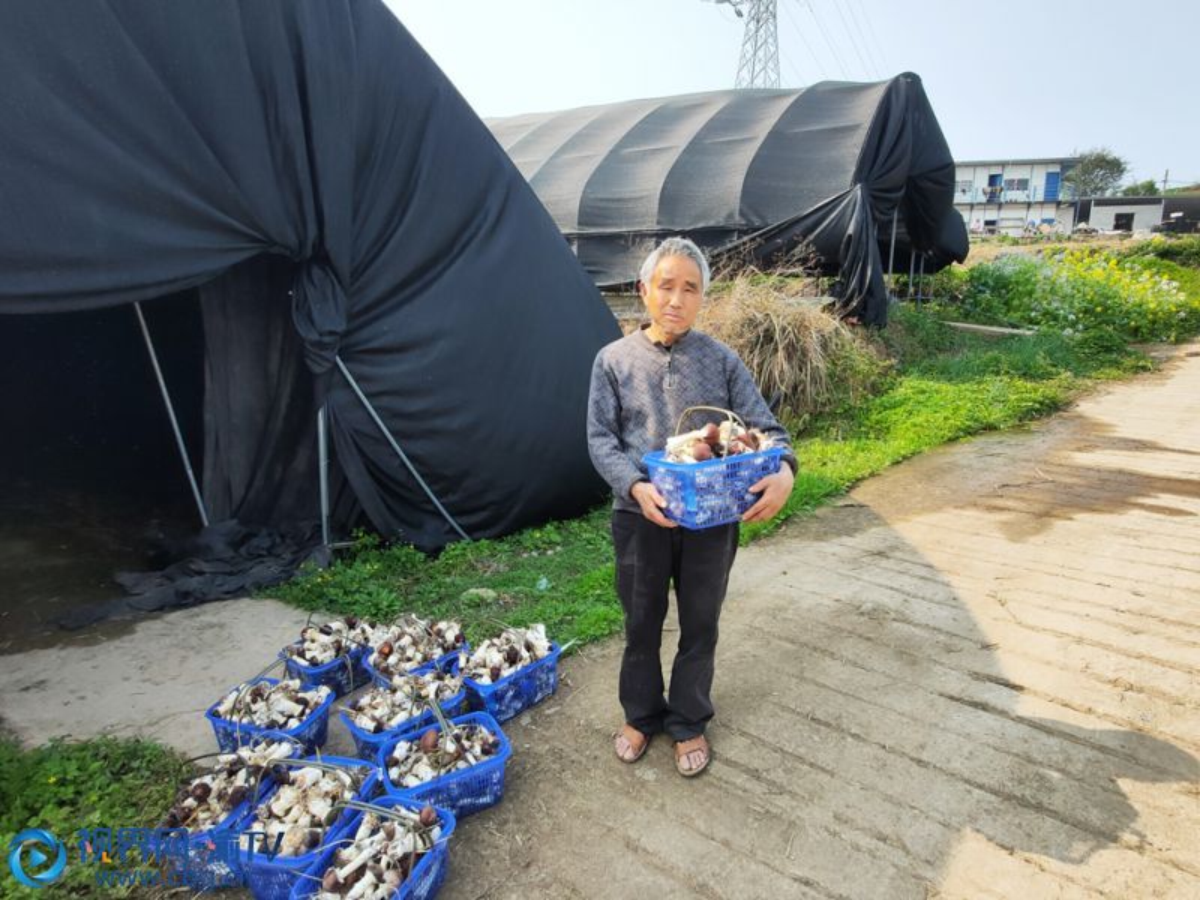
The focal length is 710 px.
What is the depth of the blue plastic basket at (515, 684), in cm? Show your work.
Opposite edges: (466, 695), (560, 657)
Physical size ≈ 38.2 cm
Size in the image = √((560 - 466)² + (695 - 657)²) = 101 px
Distance = focal length × physical size / size in the image = 710 × 38.2 / 101 = 268.5 cm
